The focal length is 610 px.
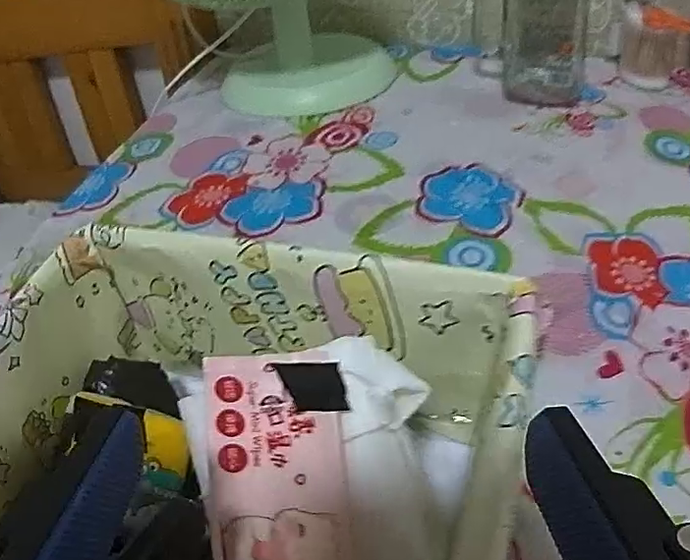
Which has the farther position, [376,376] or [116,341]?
[116,341]

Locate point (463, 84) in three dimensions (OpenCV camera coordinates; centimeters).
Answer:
(11.4, -18.7, 55.1)

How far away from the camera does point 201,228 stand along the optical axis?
41.9 cm

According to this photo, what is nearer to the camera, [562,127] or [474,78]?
[562,127]

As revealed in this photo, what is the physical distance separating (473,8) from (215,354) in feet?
1.652

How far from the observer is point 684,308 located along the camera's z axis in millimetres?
314

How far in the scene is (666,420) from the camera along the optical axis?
26.2 cm

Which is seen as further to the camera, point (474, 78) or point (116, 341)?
point (474, 78)

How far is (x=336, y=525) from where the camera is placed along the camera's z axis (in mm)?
165

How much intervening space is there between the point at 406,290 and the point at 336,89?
363mm

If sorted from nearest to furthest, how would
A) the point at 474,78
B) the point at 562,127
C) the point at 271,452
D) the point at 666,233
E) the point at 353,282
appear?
the point at 271,452, the point at 353,282, the point at 666,233, the point at 562,127, the point at 474,78

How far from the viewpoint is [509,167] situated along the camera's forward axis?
1.430 ft

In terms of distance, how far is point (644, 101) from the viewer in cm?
50.2

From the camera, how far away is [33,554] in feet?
0.235

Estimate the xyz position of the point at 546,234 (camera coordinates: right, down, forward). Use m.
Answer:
(0.130, -0.029, 0.375)

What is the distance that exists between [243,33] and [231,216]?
0.363 m

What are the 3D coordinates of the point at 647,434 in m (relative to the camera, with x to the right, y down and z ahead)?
(0.144, 0.075, 0.258)

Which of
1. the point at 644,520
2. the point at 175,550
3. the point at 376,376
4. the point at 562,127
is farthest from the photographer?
the point at 562,127

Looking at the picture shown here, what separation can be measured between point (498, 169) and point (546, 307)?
0.473 ft

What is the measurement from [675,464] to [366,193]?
0.904 feet

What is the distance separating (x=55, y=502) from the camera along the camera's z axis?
3.29 inches

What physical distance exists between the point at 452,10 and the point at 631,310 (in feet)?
1.404

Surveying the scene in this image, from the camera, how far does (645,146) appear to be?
0.444 meters
